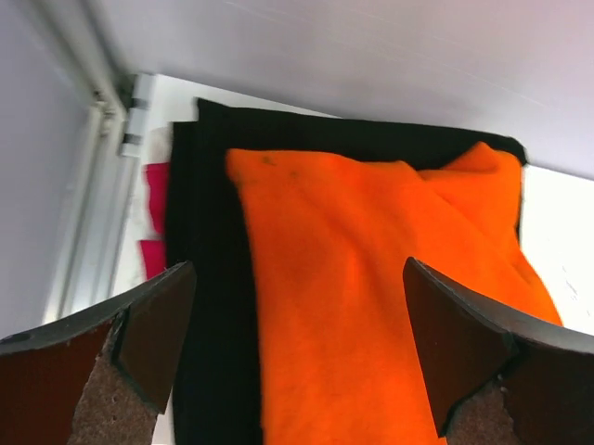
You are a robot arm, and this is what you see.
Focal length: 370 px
In this image, the black t-shirt at (x=209, y=278) sits on the gripper's left.
Measured left/right from the fingertips, the orange t-shirt at (x=371, y=297) sits 0.04 metres to the right.
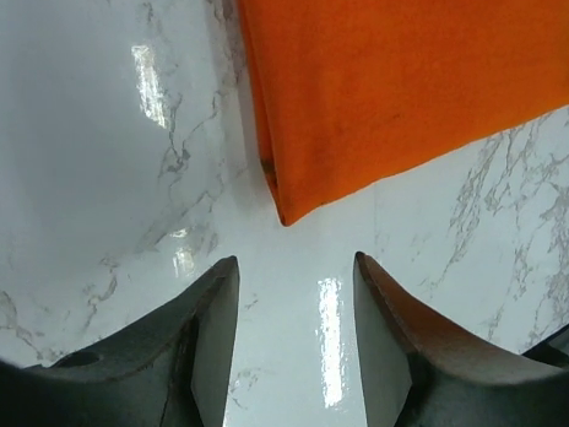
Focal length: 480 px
In this image, the orange t-shirt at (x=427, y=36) sits on the gripper's right.
